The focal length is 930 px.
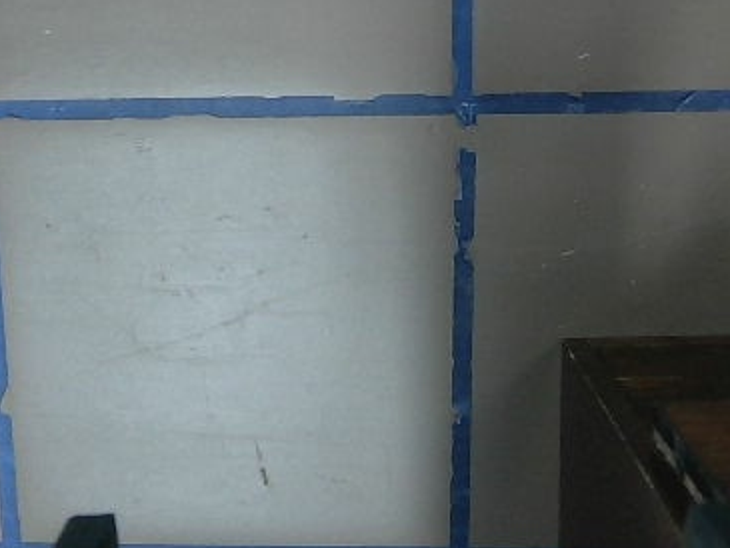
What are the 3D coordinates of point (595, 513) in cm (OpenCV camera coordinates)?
(10.0, 10.4, 42.0)

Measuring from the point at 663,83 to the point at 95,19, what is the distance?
0.895 ft

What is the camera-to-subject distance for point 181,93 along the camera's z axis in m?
0.443

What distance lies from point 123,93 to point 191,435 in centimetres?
18.0

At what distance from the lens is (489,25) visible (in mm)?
433

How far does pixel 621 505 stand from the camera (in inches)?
14.91

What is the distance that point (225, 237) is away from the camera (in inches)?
18.16

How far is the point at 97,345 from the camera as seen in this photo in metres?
0.477

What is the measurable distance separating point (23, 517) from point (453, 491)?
0.230 meters

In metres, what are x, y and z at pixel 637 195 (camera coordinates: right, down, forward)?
(0.131, -0.039, 0.454)

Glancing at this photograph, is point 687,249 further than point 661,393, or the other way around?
point 687,249

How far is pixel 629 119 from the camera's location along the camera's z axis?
44.4cm

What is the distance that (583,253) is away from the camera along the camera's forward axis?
0.461 m

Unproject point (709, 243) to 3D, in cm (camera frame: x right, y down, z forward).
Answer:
(16.7, -1.6, 45.9)

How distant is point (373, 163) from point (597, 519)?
0.623 feet

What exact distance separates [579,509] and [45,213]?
29.7 centimetres

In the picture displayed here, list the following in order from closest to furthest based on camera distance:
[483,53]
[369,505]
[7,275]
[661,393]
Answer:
[661,393]
[483,53]
[7,275]
[369,505]

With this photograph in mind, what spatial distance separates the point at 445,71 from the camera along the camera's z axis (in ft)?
1.441

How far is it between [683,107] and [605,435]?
0.527ft

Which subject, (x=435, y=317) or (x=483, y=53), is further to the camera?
(x=435, y=317)

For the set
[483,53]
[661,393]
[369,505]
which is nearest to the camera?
[661,393]

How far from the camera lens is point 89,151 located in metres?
0.451

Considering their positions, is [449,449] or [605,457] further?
[449,449]
